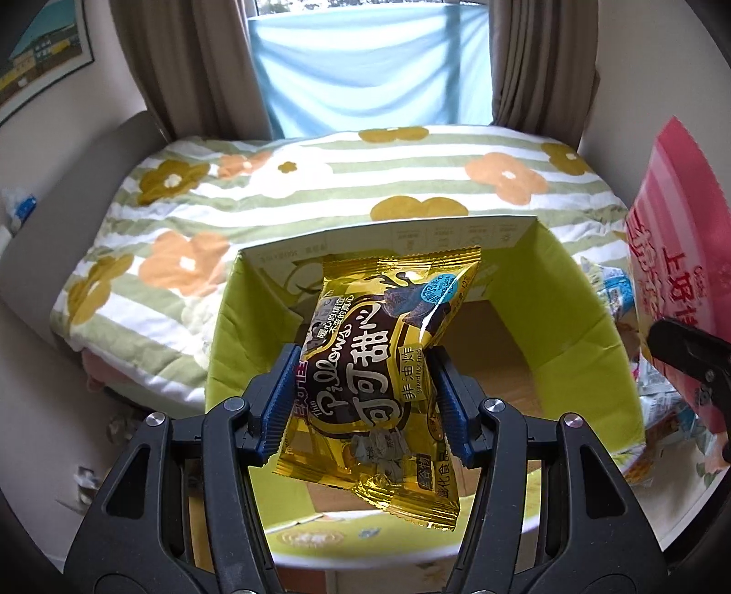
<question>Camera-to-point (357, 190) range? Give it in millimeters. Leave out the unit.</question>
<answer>839</answer>
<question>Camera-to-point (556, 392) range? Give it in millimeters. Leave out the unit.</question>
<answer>231</answer>
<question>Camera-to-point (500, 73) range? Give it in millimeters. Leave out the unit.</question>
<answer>929</answer>
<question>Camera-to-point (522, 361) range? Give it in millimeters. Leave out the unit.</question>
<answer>288</answer>
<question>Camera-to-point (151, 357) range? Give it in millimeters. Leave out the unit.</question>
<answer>463</answer>
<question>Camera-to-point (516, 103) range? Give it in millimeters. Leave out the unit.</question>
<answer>1027</answer>
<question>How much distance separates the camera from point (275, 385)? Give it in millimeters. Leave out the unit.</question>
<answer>87</answer>
